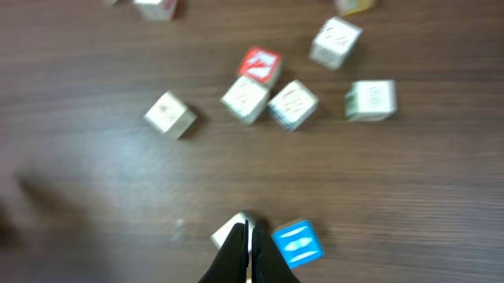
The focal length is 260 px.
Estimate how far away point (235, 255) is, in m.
0.067
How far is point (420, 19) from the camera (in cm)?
26.1
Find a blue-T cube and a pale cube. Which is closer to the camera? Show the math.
Blue-T cube: pixel (298, 244), depth ≈ 20.2 cm
Pale cube: pixel (170, 116), depth ≈ 23.9 cm
Comparison: 20.2 < 23.9
Closer to the camera: blue-T cube
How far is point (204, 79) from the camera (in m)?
0.275
